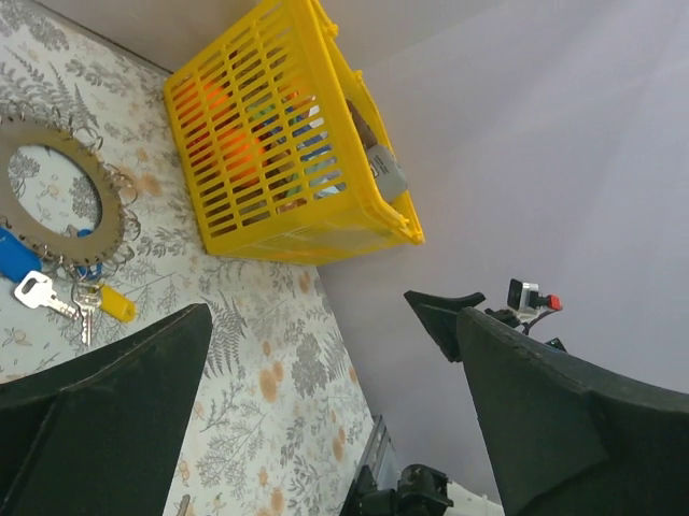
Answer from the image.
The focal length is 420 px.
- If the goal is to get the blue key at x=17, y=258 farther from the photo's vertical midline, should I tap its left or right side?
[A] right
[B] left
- [A]
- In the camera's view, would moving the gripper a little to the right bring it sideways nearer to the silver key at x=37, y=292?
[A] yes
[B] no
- [B]
